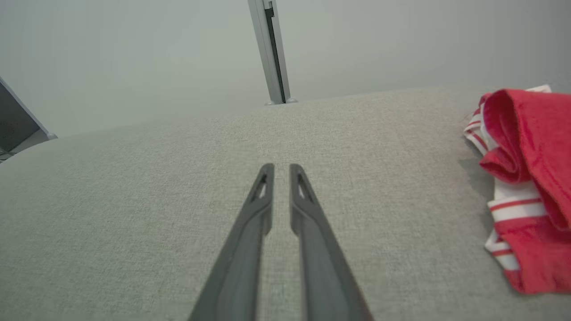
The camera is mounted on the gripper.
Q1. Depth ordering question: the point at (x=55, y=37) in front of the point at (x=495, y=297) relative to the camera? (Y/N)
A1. N

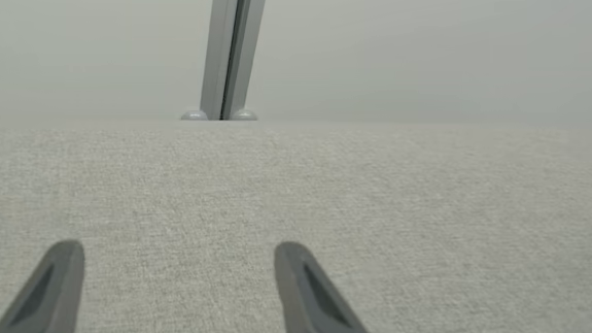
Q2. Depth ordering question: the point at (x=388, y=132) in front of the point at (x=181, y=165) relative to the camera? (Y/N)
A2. N

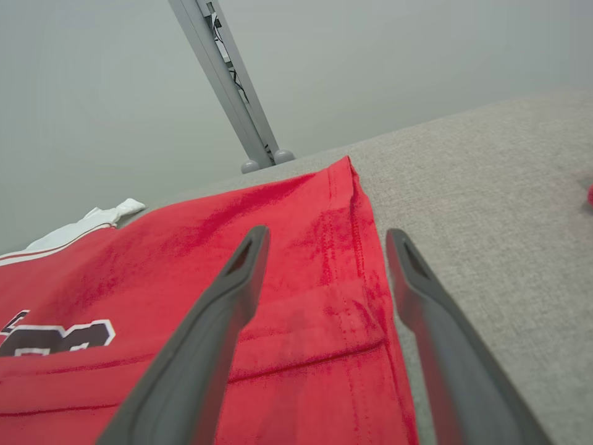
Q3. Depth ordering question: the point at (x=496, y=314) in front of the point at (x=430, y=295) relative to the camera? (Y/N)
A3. N

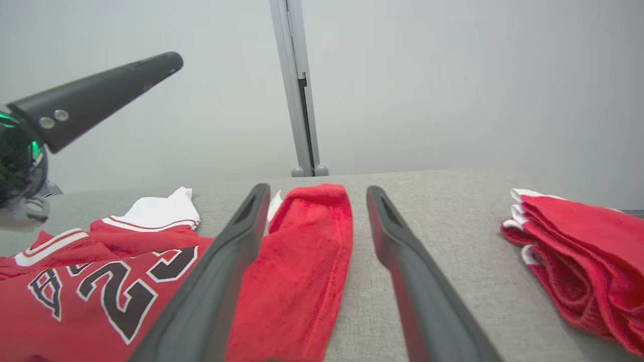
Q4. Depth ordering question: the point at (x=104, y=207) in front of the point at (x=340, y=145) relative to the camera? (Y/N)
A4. Y

